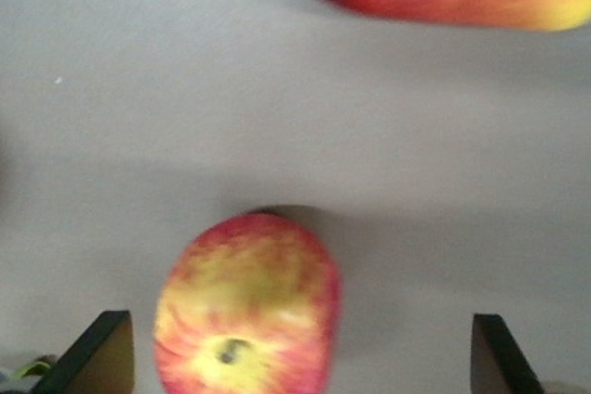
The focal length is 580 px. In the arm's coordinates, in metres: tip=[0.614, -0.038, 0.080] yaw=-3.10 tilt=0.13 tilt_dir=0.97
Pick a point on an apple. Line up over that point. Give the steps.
Apple: pixel (248, 322)
Where the gripper would land: (317, 280)
Offset right in the image ≈ -0.021 m
Offset up in the image ≈ -0.008 m
Image right, in the arm's axes = (cos(yaw), sin(yaw)) = (cos(-3.10), sin(-3.10)) = (-0.999, -0.042)
Image up, in the arm's axes = (-sin(yaw), cos(yaw)) = (0.042, -0.999)
Move = offset right × image right + offset up × image up = -0.021 × (-0.999, -0.042) + (-0.008) × (0.042, -0.999) = (0.021, 0.009) m
Target = tip + move = (0.614, -0.038) + (0.021, 0.009) = (0.635, -0.029) m
Distance to move = √(0.021² + 0.009²) = 0.023 m
Lined up before moving (within 0.02 m)? 0.023 ≥ 0.02, so no
